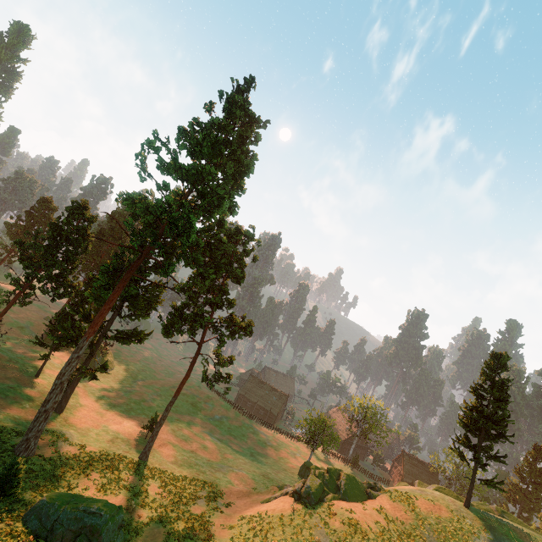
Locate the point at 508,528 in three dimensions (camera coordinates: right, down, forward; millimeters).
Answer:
(22489, 24414, 25656)

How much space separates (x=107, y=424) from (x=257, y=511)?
24.2 metres

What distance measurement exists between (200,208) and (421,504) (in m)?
37.3

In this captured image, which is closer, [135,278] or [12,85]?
[135,278]

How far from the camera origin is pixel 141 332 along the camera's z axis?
3522cm

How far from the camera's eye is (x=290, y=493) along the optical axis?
85.3 ft

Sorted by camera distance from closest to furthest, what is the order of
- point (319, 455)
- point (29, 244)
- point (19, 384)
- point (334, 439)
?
point (29, 244) < point (19, 384) < point (334, 439) < point (319, 455)

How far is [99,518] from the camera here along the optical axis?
1689 cm

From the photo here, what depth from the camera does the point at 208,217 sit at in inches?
1147

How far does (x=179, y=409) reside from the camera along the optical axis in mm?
52250

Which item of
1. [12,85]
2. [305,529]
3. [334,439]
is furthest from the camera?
[12,85]

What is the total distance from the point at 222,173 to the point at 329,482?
3347 centimetres

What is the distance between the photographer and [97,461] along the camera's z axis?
26.9 meters

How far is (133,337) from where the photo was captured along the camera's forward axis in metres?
35.3

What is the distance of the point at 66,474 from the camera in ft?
77.5

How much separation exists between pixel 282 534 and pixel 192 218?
2660 centimetres

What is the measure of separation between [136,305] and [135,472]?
18.0m

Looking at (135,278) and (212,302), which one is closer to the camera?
(212,302)

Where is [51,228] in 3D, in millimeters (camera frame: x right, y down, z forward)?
(-27572, -5366, 34000)

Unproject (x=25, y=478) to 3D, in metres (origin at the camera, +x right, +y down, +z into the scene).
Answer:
(-18.59, 15.76, 20.55)

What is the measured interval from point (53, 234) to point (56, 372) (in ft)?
85.0

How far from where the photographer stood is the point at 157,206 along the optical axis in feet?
81.3

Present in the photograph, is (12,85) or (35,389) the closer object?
(35,389)
